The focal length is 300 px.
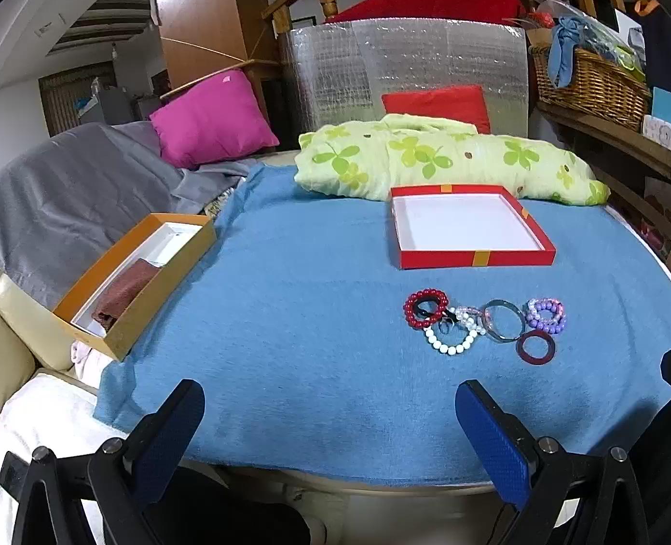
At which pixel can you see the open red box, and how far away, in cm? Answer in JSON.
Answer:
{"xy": [473, 258], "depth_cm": 40.8}

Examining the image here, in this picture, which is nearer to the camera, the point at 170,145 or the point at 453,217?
the point at 453,217

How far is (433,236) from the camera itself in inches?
19.39

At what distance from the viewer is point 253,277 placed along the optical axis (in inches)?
19.06

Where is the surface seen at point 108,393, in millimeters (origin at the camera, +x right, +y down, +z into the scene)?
(-327, 166, 306)

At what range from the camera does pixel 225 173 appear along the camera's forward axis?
85.5 cm

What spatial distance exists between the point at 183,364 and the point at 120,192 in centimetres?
57.0

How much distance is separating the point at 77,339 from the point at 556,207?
3.447ft

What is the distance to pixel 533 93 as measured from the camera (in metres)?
0.85

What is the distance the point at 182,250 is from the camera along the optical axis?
52.1 centimetres

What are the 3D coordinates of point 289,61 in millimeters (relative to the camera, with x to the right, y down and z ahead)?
(-185, -903, 1016)

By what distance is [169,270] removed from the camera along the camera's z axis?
486mm

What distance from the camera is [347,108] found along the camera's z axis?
3.711 feet

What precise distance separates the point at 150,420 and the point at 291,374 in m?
0.27

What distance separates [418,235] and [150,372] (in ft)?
1.62

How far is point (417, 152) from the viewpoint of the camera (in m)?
0.64

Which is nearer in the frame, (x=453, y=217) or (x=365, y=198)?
(x=453, y=217)

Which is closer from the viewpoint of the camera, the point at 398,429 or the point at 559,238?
the point at 398,429
